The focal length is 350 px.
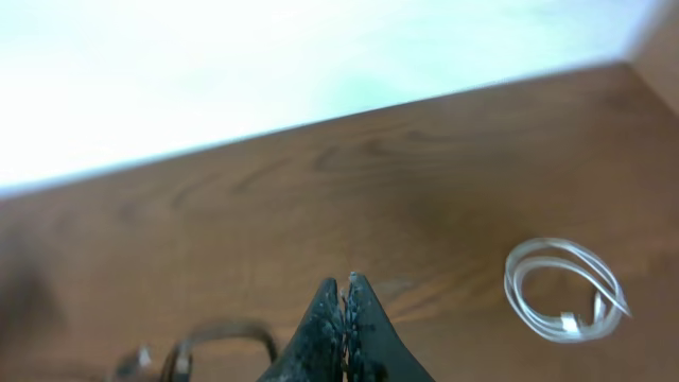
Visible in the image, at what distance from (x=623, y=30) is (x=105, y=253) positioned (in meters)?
0.917

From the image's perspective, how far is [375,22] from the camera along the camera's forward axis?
475 mm

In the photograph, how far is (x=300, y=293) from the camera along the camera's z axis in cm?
46.0

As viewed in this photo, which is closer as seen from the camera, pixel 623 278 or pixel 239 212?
pixel 623 278

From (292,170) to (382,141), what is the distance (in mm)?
157

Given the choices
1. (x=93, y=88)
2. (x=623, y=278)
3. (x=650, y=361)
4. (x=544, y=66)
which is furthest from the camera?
(x=544, y=66)

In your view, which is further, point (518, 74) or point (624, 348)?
point (518, 74)

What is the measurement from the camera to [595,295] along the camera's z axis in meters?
0.405

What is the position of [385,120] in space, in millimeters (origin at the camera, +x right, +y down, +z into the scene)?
(85, -120, 599)

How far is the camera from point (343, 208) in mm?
519

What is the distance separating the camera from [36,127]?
508 millimetres

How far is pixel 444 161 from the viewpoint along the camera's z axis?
0.536 metres

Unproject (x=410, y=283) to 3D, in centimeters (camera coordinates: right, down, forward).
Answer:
(9.5, 12.2, 44.6)

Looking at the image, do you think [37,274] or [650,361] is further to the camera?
[37,274]

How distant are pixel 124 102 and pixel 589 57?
30.25 inches

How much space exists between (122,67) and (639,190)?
0.716 m

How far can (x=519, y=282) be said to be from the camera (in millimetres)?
425

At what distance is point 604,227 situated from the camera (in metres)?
0.443

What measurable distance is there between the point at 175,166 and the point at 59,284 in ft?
0.819

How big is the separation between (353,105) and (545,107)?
0.315 m

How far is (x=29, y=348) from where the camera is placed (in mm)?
477

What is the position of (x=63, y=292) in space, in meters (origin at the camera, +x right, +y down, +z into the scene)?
(-0.413, 0.155, 0.515)

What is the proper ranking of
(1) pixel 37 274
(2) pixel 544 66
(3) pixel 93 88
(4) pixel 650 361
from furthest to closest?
(2) pixel 544 66 → (1) pixel 37 274 → (3) pixel 93 88 → (4) pixel 650 361
